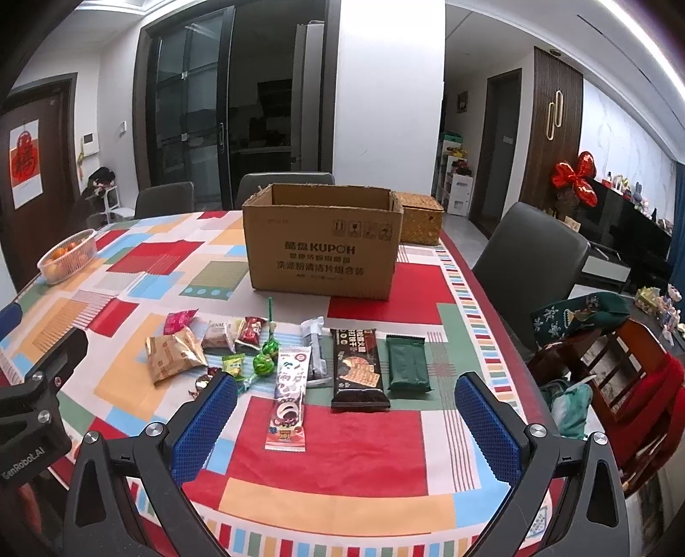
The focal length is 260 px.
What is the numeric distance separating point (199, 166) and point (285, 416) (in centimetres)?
192.7

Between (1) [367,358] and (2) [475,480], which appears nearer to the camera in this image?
(2) [475,480]

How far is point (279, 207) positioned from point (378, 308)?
210 mm

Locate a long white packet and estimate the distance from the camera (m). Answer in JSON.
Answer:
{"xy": [288, 396], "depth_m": 0.255}

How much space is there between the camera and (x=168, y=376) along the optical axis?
0.262 m

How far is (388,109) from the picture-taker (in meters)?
1.181

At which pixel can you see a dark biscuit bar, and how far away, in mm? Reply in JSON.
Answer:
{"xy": [357, 368], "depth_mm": 290}

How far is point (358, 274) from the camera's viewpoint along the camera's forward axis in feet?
1.296

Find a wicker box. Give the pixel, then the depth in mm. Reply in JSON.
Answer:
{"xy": [419, 216], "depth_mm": 588}

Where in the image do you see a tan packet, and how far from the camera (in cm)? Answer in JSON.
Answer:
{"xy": [173, 353], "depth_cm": 26.7}

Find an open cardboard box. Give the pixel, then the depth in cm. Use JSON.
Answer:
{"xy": [323, 248], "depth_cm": 37.3}

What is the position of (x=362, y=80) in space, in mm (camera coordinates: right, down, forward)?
(88, -1168, 1083)

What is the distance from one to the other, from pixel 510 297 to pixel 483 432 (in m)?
0.778

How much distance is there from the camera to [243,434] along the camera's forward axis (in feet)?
0.741

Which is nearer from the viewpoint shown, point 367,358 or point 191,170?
point 367,358

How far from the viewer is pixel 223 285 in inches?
17.24

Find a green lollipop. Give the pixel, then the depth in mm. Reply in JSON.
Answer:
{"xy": [263, 364], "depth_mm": 280}

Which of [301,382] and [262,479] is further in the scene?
[301,382]

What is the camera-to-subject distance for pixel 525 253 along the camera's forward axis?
0.666 meters

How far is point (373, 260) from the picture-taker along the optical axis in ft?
1.240

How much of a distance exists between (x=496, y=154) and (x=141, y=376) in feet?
12.551

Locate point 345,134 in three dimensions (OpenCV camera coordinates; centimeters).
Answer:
(-0.7, -89.6, 128.2)

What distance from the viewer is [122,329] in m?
0.322
